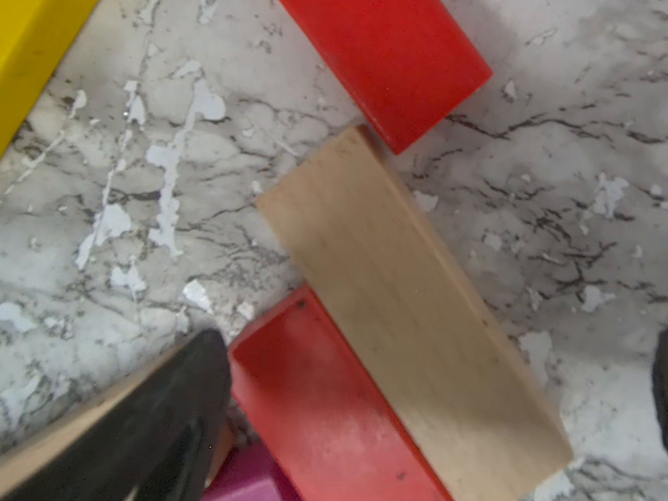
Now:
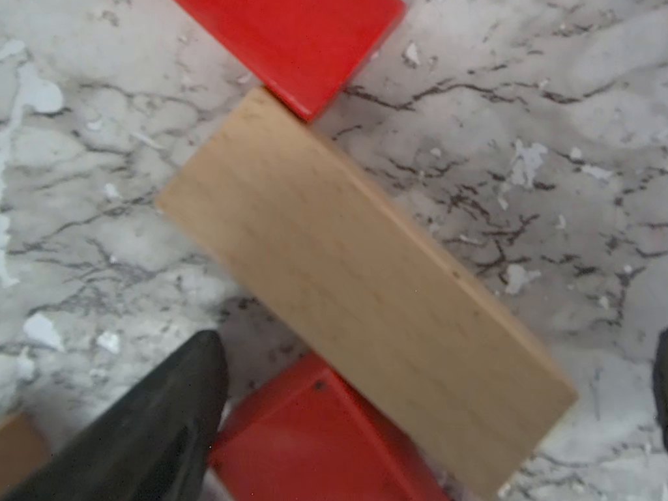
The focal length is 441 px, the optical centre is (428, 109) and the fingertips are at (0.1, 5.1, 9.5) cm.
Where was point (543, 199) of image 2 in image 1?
[622, 229]
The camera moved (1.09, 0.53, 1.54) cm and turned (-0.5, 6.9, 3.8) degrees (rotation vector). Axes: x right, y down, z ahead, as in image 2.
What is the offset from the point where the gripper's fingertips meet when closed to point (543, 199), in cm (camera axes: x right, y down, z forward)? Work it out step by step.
In image 1: (622, 229)
Lens distortion: small
Corrected for the turn = (622, 229) rotated by (0.5, -6.9, -3.8) degrees = (568, 209)
Parallax in x = 568 - 543 = 25 px
Pixels from centre = 568 - 428 = 140 px
Depth = (focal length * move right - pixels from centre * move ahead) / parallax = (441 * 1.09 - 140 * 1.54) / 25 = (480.69 - 215.6) / 25 = 265.09 / 25 = 10.6 cm
Right of the camera: about 2.8 cm
Down from the camera: about 2.0 cm
Offset = (right, down, depth) - fingertips = (2.8, 2.0, 10.6) - (0.1, 5.1, 9.5) = (2.7, -3.1, 1.1) cm
Between the fingers? no
